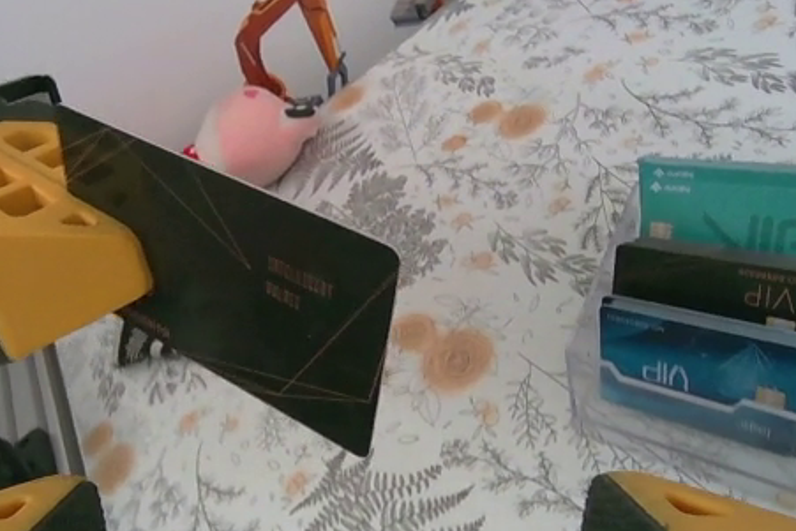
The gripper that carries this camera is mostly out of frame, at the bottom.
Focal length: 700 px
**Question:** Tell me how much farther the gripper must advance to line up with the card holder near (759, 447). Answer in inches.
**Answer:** 6.5 in

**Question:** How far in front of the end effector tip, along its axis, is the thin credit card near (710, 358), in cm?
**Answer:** 18.2 cm

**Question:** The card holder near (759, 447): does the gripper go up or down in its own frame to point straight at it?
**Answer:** down

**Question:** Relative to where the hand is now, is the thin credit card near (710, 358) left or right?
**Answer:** right

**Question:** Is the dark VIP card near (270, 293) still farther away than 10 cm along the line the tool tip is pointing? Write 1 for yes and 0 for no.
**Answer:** 0

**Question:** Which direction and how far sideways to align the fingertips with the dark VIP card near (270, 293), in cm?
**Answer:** left by 1.4 cm

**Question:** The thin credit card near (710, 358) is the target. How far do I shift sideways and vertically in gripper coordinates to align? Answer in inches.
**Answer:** right by 6.3 in, then down by 4.0 in

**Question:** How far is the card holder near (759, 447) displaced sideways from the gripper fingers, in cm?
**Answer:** right by 18.3 cm

